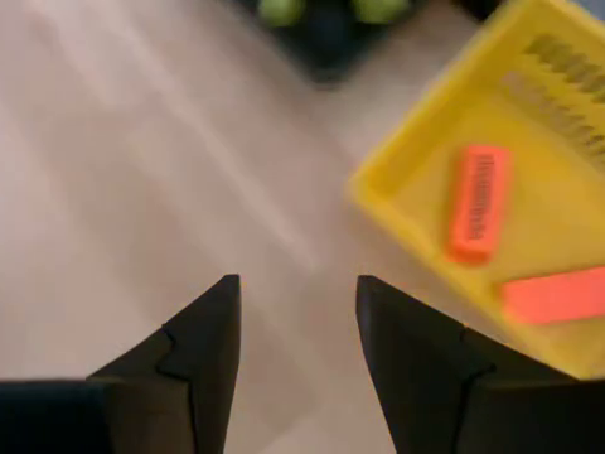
* **L/R of the yellow bin seen at (x=400, y=189) w.r.t. gripper:** right
* **depth to the yellow bin seen at (x=400, y=189) (inches):** 8.4
